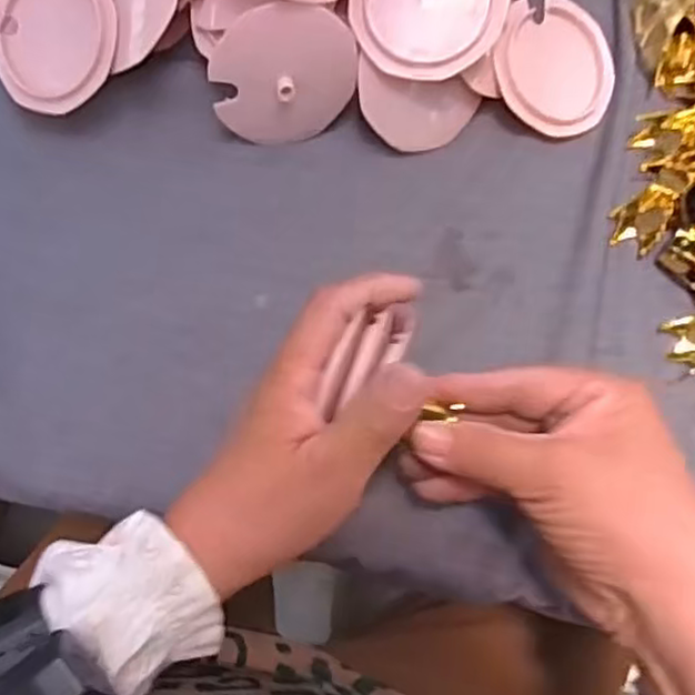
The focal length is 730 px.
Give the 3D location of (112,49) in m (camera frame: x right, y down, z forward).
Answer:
(-0.123, -0.153, 0.377)

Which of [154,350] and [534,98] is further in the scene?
[534,98]

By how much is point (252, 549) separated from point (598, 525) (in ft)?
0.427

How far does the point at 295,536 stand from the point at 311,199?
197 millimetres

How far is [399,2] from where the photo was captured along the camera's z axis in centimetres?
39.7

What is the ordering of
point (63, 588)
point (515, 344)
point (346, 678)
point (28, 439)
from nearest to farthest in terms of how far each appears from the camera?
point (63, 588), point (28, 439), point (515, 344), point (346, 678)

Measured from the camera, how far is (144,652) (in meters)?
0.264

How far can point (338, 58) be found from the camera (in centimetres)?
39.1

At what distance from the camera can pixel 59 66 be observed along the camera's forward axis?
1.245ft

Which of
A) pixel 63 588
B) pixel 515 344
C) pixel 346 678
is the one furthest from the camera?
pixel 346 678

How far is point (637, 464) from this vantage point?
0.297 metres

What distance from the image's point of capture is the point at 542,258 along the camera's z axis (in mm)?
415

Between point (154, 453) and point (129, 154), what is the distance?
0.166 m

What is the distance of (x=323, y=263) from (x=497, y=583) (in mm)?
185

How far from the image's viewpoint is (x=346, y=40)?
0.387 metres

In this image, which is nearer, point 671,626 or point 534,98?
point 671,626

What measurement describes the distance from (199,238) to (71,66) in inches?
4.38

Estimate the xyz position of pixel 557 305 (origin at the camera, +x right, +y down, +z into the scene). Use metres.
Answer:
(0.105, -0.019, 0.411)

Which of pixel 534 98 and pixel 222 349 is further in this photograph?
pixel 534 98

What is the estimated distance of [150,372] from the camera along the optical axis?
0.369 meters

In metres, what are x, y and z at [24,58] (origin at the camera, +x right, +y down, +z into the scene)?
(-0.175, -0.155, 0.384)

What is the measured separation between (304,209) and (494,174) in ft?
0.342

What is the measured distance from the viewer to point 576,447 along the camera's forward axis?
0.301 m
